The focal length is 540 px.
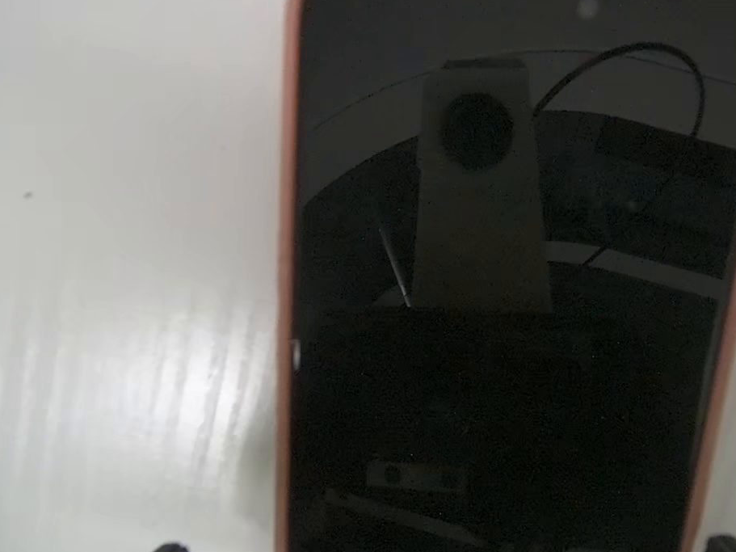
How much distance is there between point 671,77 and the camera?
0.077m

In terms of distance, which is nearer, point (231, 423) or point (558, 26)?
point (558, 26)

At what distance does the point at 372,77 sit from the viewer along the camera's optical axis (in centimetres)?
8.4

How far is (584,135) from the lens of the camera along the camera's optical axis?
0.265 ft

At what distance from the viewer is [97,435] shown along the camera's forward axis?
116mm

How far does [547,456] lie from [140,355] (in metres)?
0.078

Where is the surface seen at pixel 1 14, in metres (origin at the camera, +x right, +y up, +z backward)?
(-0.061, 0.042, -0.101)

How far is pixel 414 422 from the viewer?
96 millimetres

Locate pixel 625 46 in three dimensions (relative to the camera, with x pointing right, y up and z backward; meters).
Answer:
(0.039, 0.032, -0.077)

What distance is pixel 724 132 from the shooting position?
0.078 m

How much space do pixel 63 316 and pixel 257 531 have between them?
53mm

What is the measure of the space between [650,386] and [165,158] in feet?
0.303

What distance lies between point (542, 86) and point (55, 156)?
0.085 m

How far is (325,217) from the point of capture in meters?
0.089

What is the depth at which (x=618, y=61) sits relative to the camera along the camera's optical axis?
77 millimetres

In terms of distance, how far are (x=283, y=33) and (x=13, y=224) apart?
0.196ft

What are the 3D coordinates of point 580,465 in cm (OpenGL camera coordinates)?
(3.8, -3.1, -9.3)

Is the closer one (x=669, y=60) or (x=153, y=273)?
(x=669, y=60)

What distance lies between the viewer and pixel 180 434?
11.2 cm

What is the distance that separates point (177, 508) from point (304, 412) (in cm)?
3.7

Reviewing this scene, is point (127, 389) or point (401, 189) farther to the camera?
point (127, 389)
